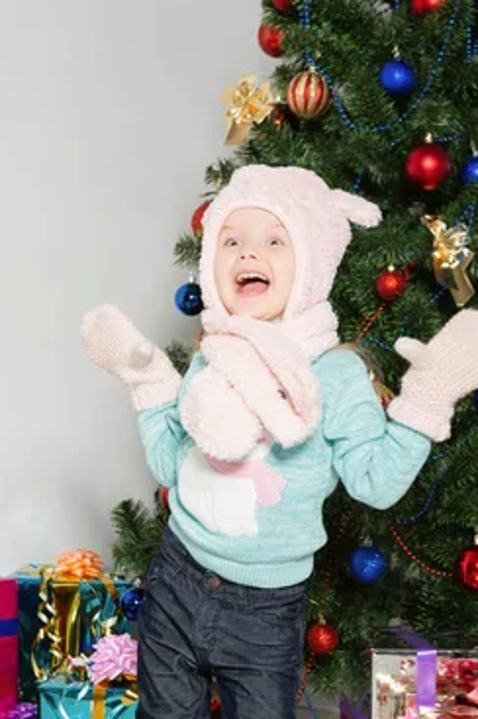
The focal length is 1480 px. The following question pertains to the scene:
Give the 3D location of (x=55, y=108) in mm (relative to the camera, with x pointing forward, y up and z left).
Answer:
(2859, 481, 352)

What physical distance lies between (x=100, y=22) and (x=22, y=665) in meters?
1.26

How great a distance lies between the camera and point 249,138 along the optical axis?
248 cm

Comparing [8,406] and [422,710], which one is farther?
[8,406]

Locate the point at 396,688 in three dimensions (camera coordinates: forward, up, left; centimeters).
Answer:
(213, -48, -23)

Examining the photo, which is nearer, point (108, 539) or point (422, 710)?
point (422, 710)

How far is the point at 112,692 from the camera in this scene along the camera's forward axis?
224 cm

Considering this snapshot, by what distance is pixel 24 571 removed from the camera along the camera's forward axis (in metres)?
2.54

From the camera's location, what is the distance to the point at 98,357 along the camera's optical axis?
2064mm

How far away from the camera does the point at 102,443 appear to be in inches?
116

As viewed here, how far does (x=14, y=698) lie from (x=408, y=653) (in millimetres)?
685

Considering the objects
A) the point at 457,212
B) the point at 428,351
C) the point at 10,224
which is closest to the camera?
the point at 428,351

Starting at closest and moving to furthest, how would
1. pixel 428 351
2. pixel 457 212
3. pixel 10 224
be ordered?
1. pixel 428 351
2. pixel 457 212
3. pixel 10 224

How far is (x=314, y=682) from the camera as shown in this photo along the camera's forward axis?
7.77 ft

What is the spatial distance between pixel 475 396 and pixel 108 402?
0.89 meters

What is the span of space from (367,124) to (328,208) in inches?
16.4

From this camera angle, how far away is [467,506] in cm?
228

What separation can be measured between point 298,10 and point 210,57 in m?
0.68

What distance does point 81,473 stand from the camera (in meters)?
2.92

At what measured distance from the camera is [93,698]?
222 cm

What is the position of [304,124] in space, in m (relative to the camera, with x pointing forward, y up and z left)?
(2.45, 0.39, -0.11)

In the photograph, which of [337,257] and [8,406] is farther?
[8,406]

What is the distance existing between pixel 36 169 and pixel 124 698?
1084 mm
